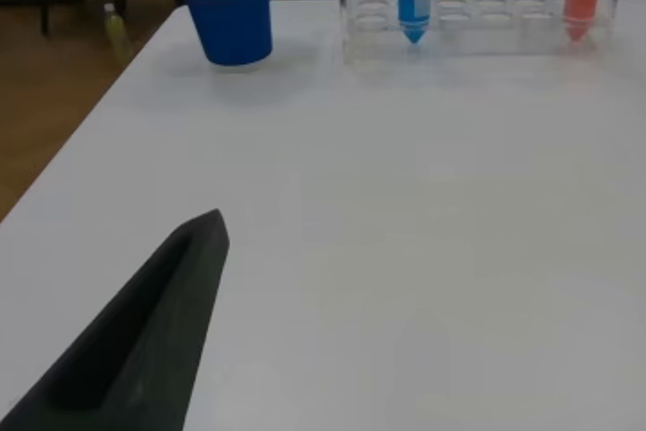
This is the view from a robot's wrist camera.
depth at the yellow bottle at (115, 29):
2136 millimeters.
